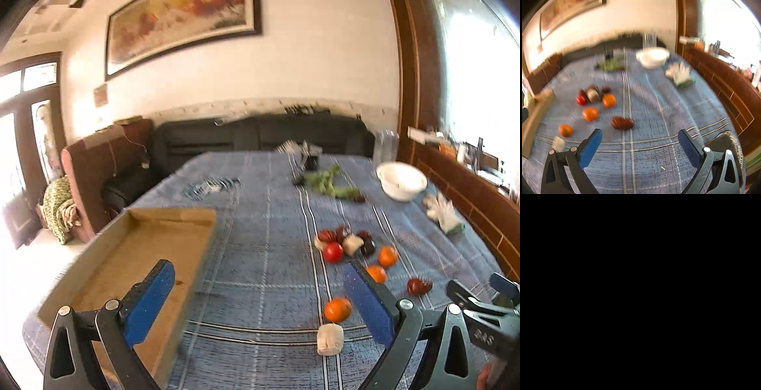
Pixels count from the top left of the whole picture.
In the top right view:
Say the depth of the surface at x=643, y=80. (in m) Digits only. 0.285
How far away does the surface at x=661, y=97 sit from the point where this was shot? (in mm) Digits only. 227
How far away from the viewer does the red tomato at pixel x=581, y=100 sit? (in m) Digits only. 0.216
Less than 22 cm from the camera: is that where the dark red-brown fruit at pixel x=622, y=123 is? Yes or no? Yes.
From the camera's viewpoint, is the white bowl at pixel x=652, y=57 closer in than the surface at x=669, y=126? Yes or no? No.
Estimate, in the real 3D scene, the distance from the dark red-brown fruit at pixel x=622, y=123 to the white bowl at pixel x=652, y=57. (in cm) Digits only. 37.1
